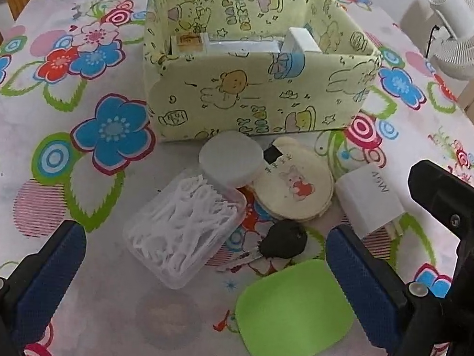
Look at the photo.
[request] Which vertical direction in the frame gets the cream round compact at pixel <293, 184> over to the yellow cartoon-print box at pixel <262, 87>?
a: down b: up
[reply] b
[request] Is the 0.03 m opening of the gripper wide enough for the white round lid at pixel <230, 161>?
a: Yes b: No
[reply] b
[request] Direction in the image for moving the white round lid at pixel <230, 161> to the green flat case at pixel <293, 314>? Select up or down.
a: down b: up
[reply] a
